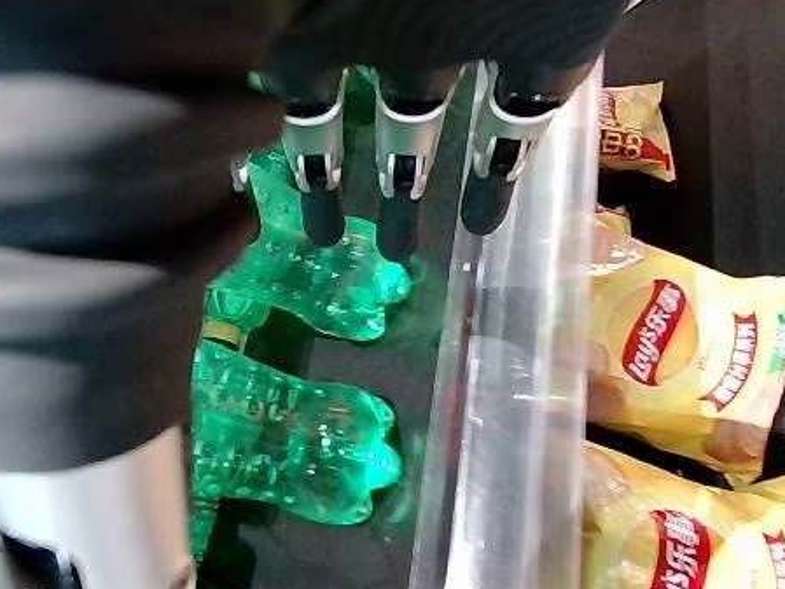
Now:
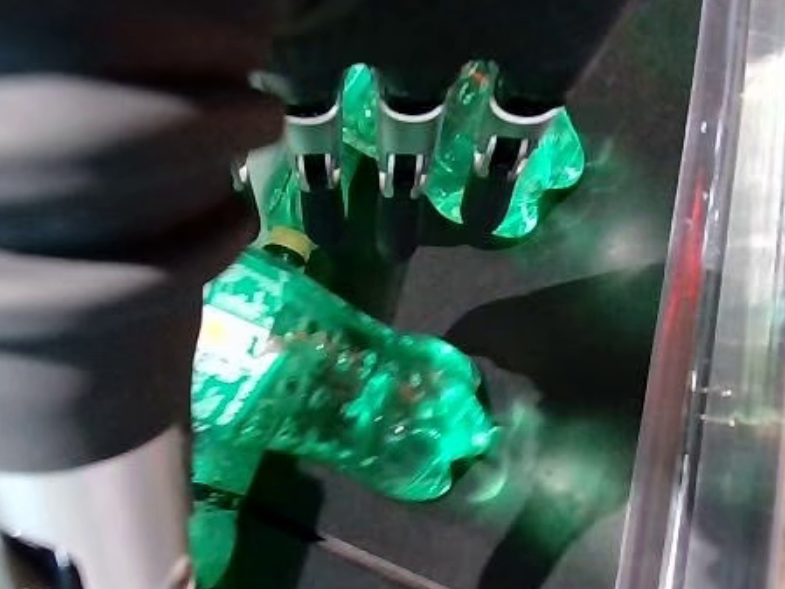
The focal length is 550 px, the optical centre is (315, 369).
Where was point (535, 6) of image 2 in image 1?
on the gripper
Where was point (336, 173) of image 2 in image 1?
on the gripper
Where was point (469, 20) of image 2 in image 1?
on the gripper
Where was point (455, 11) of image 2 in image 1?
on the gripper
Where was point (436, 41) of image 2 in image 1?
on the gripper
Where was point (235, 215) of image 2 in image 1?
on the gripper
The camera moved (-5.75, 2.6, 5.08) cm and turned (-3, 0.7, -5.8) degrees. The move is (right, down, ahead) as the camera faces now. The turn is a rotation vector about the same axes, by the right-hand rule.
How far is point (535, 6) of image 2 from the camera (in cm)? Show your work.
In image 1: it moves with the camera, so can't triangulate
Estimated depth ≈ 7.3 cm
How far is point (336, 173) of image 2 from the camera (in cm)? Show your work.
In image 1: it moves with the camera, so can't triangulate
Estimated depth ≈ 15.6 cm
